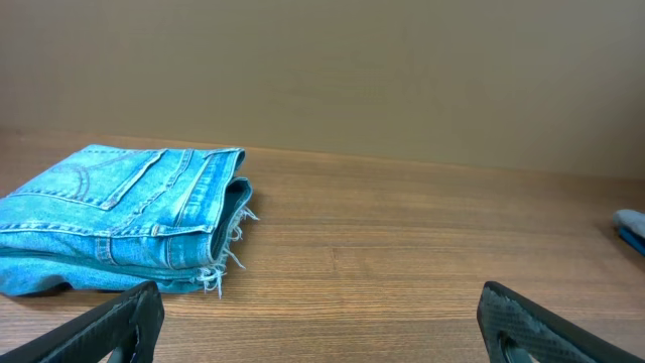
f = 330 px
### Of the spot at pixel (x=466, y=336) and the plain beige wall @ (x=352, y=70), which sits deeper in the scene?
the plain beige wall @ (x=352, y=70)

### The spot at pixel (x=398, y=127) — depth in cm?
~62.2 centimetres

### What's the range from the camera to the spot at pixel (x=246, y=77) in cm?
~54.3 centimetres

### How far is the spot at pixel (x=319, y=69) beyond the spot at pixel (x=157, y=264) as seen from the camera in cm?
~26.9 centimetres

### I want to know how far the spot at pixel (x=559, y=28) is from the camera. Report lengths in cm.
~55.9 centimetres

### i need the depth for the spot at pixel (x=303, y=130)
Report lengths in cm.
~60.3 centimetres

